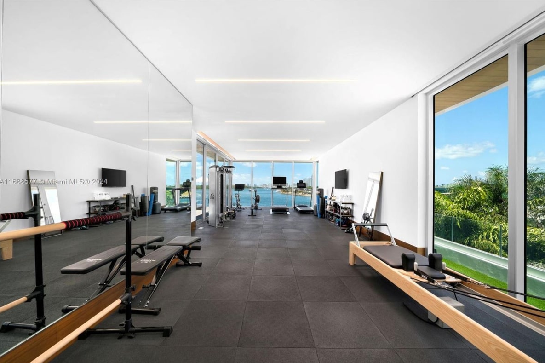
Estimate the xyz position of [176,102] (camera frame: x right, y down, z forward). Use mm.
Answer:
(-1879, -1537, 3900)

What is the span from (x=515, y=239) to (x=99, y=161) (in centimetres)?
494

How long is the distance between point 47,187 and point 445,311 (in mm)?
3577

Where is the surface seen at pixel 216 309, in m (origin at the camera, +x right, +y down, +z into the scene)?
(-0.64, 1.46, 2.28)

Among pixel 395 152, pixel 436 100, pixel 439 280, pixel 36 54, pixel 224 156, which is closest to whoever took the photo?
pixel 36 54

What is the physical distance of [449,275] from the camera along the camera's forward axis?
91.9 inches

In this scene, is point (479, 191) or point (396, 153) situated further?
point (396, 153)

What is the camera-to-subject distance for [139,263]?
233 cm

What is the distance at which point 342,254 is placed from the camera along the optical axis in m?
4.19

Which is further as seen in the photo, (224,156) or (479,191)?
(224,156)

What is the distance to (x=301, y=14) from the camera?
2108mm

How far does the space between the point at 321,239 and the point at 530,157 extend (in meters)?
3.96

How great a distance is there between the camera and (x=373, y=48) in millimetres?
2593

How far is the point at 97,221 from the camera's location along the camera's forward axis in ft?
5.47

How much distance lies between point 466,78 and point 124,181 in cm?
538

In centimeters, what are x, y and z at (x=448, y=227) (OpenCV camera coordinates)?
(327, 87, 370)

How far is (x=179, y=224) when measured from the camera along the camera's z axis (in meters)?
5.51

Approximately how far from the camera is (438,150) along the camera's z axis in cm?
378

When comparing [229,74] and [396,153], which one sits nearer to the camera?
[229,74]

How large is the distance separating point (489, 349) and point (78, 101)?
4053mm

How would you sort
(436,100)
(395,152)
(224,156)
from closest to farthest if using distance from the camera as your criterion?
(436,100)
(395,152)
(224,156)

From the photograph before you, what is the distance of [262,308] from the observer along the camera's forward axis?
2300mm

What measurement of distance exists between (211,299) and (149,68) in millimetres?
3394
